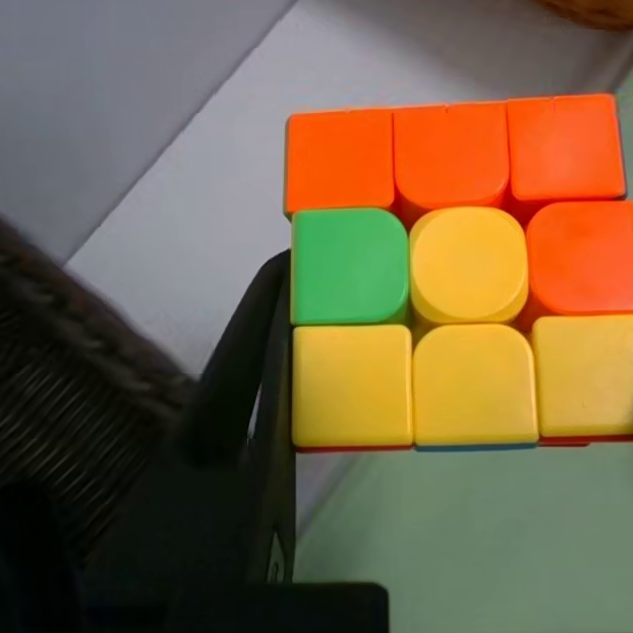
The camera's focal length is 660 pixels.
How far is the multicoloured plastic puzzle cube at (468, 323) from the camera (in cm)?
11.3
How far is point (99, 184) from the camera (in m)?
0.312
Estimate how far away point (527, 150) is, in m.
0.114
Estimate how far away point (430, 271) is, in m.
0.109
